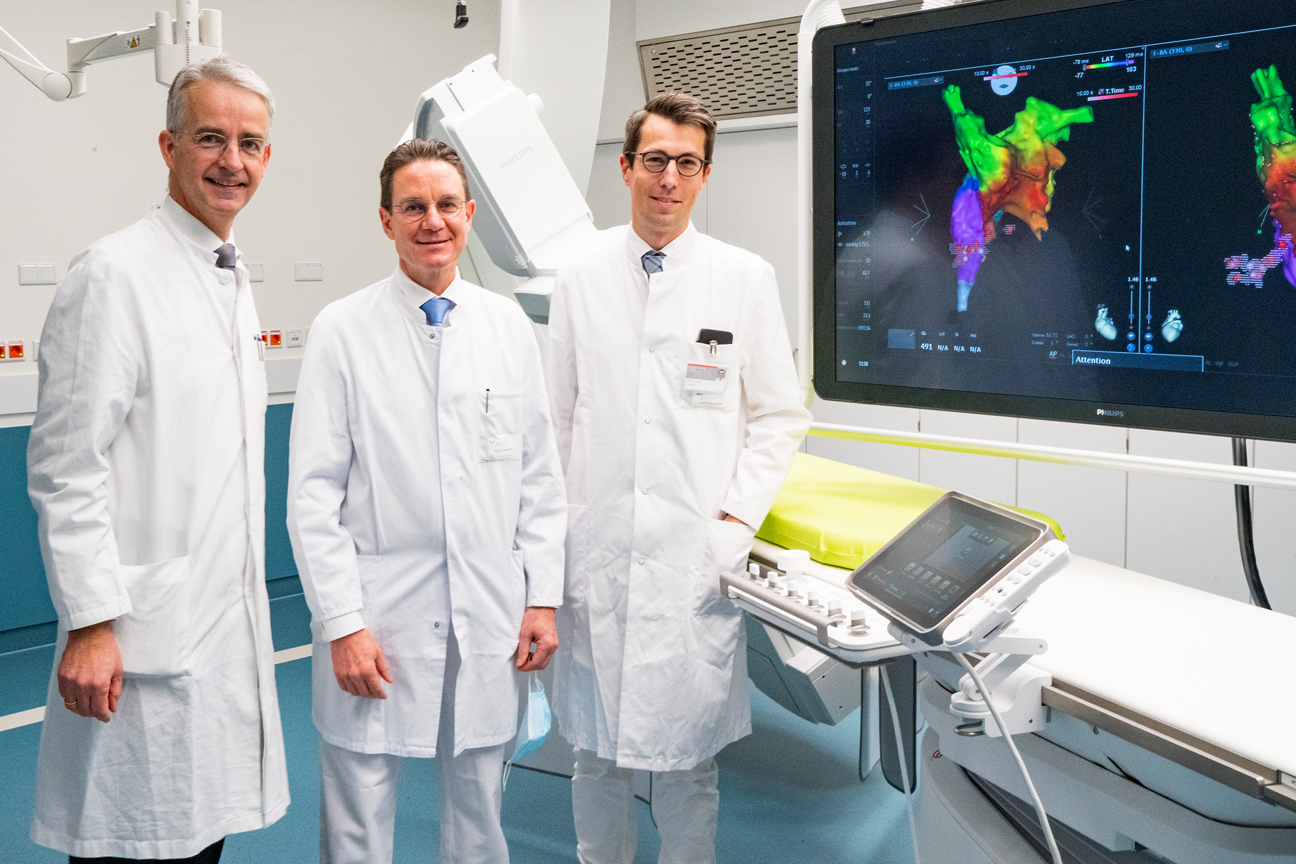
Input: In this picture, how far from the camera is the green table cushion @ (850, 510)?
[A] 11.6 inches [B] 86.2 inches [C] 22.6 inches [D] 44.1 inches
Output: B
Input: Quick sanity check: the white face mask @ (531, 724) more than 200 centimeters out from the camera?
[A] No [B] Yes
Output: B
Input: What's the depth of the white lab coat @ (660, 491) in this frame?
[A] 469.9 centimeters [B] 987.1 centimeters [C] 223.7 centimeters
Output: C
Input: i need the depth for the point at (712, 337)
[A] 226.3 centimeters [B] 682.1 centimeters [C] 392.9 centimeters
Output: A
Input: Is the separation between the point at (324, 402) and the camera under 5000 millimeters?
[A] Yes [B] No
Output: A
